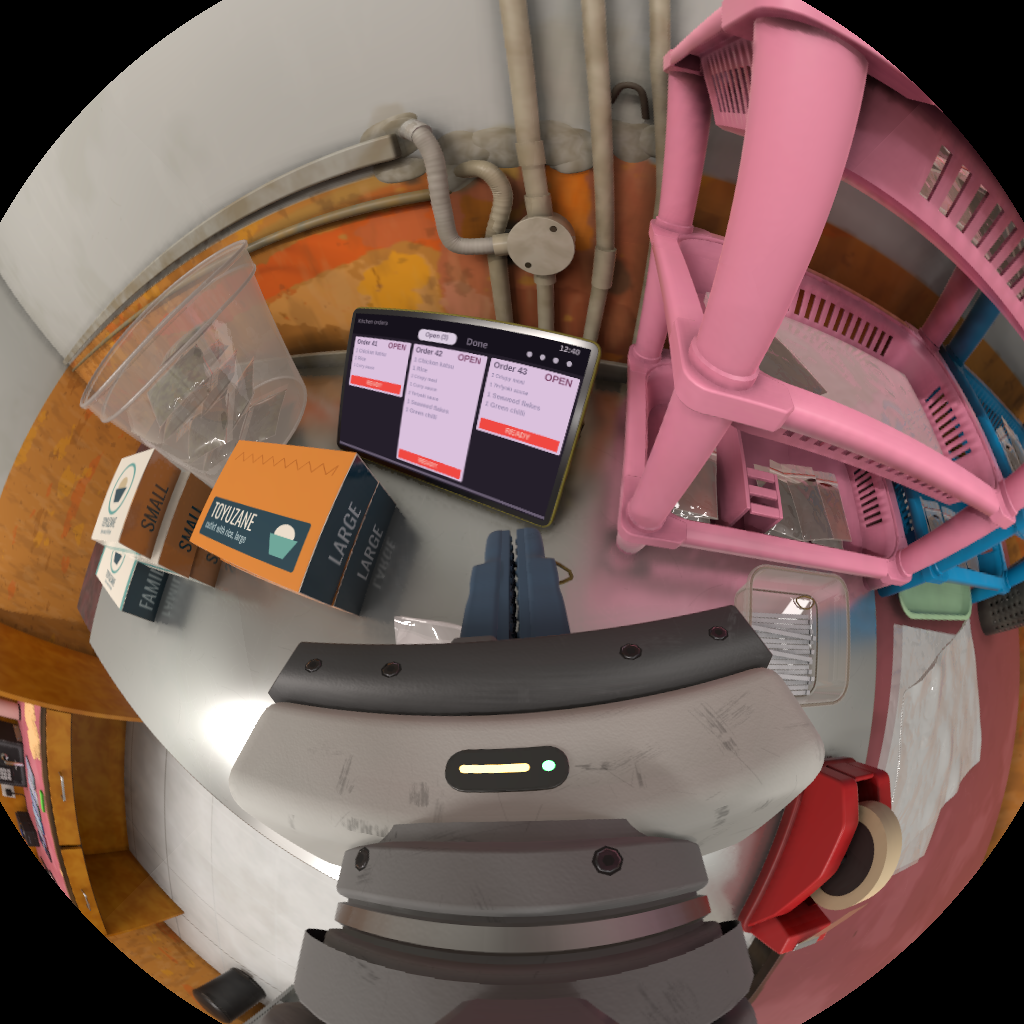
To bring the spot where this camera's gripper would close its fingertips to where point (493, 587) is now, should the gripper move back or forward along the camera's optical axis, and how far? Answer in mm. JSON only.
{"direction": "back", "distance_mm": 47}

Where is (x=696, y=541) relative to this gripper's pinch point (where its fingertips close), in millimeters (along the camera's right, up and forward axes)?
(144, -7, 90)

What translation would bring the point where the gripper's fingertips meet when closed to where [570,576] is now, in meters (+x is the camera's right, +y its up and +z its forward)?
(0.025, -0.013, -0.002)

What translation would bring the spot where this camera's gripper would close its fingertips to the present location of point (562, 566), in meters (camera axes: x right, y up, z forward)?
(0.022, -0.009, 0.000)

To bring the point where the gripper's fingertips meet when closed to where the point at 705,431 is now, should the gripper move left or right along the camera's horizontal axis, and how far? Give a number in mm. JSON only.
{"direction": "right", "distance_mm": 89}

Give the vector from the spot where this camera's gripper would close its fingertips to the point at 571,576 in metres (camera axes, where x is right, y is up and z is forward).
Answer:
(0.026, -0.013, -0.003)

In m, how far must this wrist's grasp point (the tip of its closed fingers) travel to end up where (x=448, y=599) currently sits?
0.17

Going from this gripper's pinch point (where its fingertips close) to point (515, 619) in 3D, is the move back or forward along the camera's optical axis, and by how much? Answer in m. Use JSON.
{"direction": "back", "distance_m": 0.041}

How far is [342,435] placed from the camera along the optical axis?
0.38m

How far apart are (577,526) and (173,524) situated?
1.450 feet

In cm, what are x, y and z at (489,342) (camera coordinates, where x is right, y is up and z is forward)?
(-2.0, 14.9, 28.6)

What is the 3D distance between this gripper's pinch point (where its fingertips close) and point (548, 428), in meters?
0.16

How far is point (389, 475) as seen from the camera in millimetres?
375

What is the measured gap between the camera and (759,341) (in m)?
0.10

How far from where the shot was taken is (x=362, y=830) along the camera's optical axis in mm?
35

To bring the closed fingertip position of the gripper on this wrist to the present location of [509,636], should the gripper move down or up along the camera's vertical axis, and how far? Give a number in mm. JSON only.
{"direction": "down", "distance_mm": 18}

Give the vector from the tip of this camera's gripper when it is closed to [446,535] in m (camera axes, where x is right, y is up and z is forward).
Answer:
(-0.065, -0.006, 0.175)

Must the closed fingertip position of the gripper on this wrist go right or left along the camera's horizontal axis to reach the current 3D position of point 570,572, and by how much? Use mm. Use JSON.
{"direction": "right", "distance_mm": 26}
